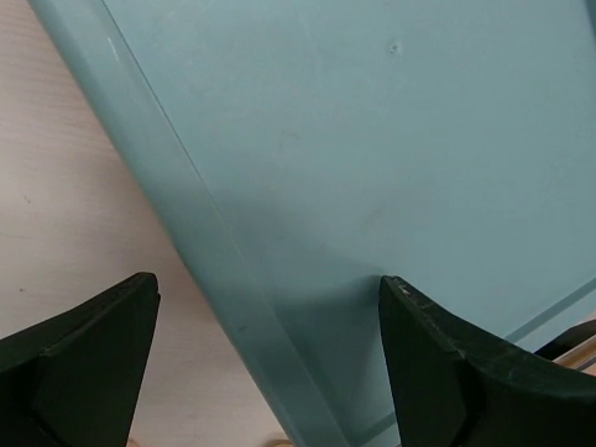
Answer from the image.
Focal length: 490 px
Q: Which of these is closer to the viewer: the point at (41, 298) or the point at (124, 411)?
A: The point at (124, 411), by the look of it.
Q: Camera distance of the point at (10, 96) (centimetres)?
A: Its depth is about 23.9 centimetres.
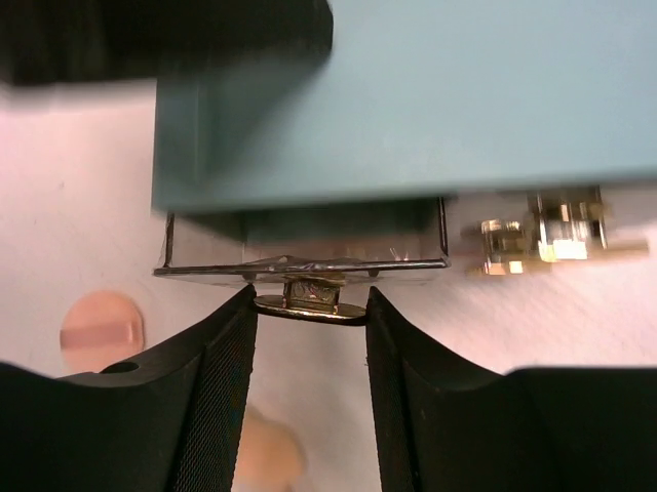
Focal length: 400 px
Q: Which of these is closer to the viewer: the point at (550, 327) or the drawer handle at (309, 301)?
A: The drawer handle at (309, 301), by the look of it.
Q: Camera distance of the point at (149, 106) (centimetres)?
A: Its depth is about 29.1 centimetres.
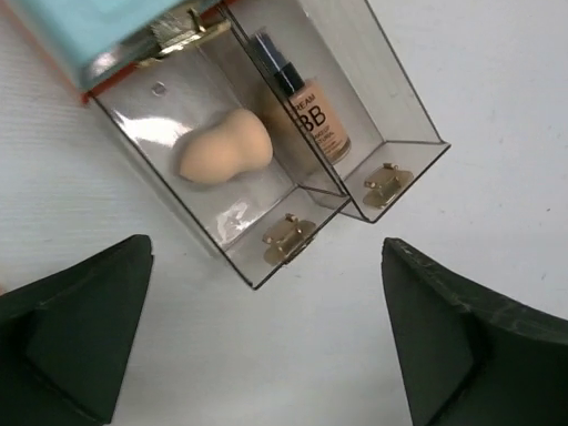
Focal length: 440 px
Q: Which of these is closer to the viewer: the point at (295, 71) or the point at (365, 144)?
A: The point at (295, 71), by the look of it.
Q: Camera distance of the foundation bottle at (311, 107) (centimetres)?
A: Its depth is about 27.0 centimetres.
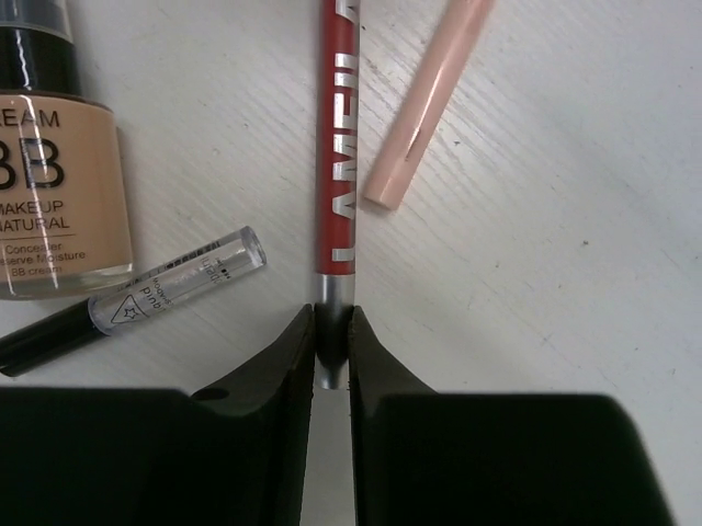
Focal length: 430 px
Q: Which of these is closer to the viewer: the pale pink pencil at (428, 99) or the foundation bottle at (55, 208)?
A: The foundation bottle, by the look of it.
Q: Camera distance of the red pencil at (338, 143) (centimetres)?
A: Its depth is about 13.6 centimetres.
